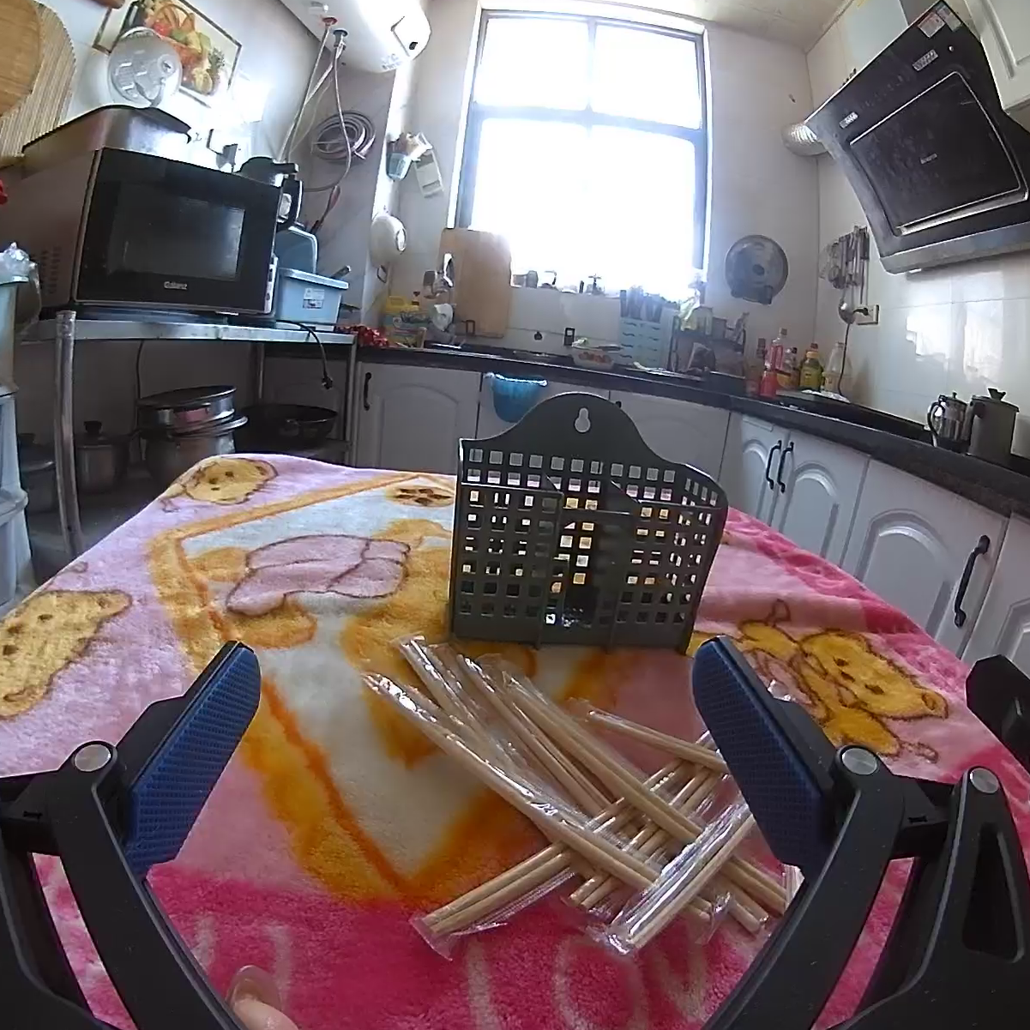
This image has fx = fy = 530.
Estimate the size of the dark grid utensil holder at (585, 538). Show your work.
Physical size ≈ 17.2 cm
Edge pixels: (582, 644), (598, 396)
Size in the image = √((598 − 582)² + (644 − 396)²) = 249 px
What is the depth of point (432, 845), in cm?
17.7
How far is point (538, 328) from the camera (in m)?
2.09
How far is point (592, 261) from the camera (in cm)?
205.3
